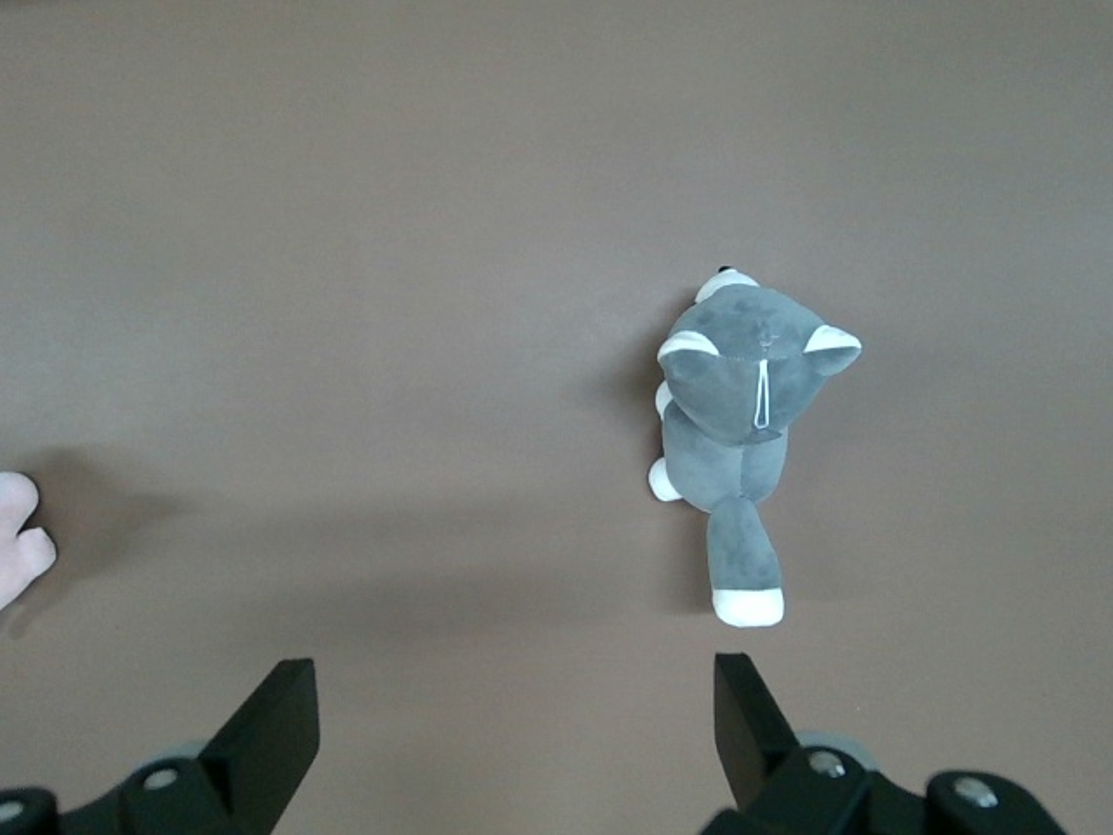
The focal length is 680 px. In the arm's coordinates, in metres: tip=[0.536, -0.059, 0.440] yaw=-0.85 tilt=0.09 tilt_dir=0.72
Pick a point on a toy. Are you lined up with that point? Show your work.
Toy: pixel (748, 355)
Spot straight below the gripper: (544, 475)
Offset right in the picture ~ 0.143 m
Offset up in the picture ~ 0.094 m
Picture right, in the arm's axes = (cos(yaw), sin(yaw)) = (cos(-0.85), sin(-0.85)) = (0.660, -0.751)
Picture up, in the arm's axes = (-sin(yaw), cos(yaw)) = (0.751, 0.660)
Move = offset right * picture right + offset up * picture up = 0.143 * (0.660, -0.751) + 0.094 * (0.751, 0.660) = (0.165, -0.045) m
Goal = tip + move = (0.536, -0.059) + (0.165, -0.045) = (0.701, -0.104) m
Distance to move = sqrt(0.165**2 + (-0.045)**2) = 0.171 m
Lined up (within 0.02 m)? 0.171 >= 0.02, so no
